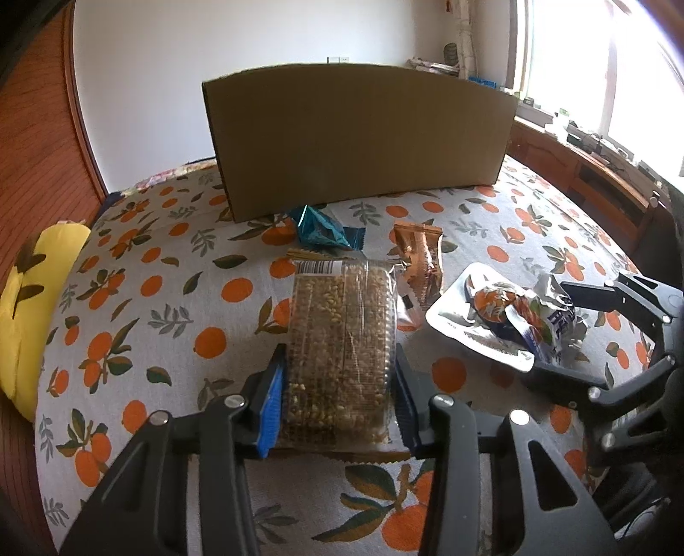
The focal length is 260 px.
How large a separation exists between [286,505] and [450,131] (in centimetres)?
29.0

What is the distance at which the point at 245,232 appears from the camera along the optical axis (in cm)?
19.8

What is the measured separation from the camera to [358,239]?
0.615 feet

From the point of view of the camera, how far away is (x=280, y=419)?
0.286 feet

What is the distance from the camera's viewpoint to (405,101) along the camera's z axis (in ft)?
0.545

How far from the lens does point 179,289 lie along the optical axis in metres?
0.157

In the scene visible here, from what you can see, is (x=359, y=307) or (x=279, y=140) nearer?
(x=359, y=307)

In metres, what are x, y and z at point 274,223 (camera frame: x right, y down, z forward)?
(-0.053, -0.048, 0.205)

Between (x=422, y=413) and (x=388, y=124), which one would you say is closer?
(x=422, y=413)

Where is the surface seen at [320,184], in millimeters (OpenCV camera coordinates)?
(-16, -82, 206)

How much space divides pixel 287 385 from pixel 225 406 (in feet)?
0.090

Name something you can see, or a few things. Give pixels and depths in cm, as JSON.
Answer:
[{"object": "plain brown box", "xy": [355, 136], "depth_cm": 18.1}, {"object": "orange-print cloth", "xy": [170, 307], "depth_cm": 14.7}, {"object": "teal wrapper", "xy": [319, 228], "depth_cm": 17.3}, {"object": "copper wrapper", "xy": [421, 261], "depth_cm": 15.3}]

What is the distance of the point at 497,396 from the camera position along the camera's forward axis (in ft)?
0.361

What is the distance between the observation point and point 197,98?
1.241 meters

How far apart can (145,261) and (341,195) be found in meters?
0.181

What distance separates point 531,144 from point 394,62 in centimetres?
129.3

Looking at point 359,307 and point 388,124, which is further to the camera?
point 388,124

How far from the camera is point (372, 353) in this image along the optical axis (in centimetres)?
9.8
